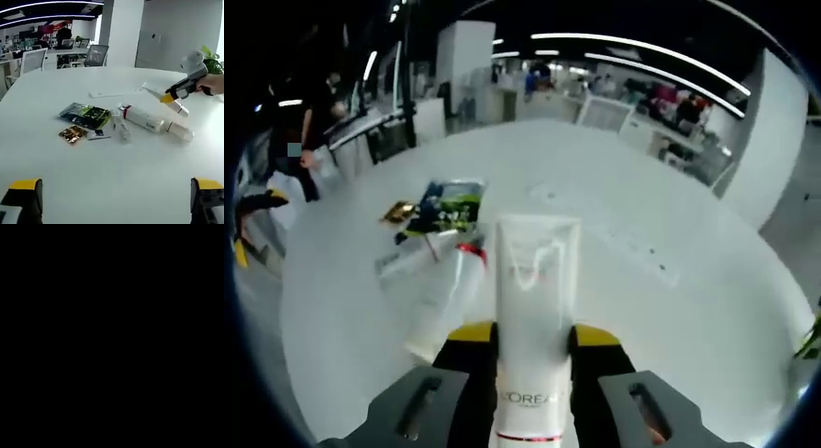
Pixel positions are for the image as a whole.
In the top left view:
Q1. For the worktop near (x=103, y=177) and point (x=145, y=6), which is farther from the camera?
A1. Point (x=145, y=6), I'd say.

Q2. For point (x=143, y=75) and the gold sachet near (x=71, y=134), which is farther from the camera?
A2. Point (x=143, y=75), I'd say.

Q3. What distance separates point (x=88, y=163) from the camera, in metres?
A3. 0.28 metres or so.

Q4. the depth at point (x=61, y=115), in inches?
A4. Estimated at 17 inches.

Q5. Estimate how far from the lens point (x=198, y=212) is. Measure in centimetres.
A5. Around 6 centimetres.

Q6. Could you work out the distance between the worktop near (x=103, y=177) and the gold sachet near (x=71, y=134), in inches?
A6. Estimated: 6 inches.

